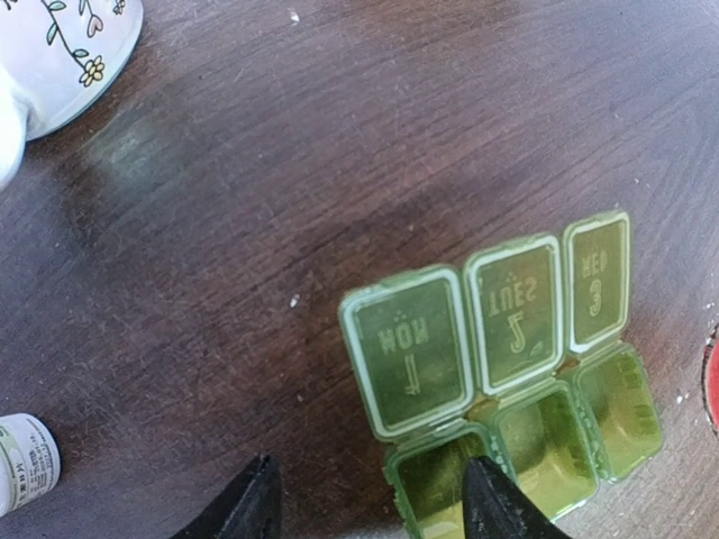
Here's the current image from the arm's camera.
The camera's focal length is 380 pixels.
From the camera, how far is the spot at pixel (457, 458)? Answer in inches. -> 3.6 in from the camera.
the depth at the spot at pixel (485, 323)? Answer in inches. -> Close to 3.4 in.
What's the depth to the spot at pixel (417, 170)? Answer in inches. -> The depth is 4.8 in.
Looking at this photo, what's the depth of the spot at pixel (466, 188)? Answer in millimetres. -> Roughly 122 mm from the viewpoint.
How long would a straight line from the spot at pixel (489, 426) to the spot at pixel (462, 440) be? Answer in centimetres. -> roughly 0.8 cm
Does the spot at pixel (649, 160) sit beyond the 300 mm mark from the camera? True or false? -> False
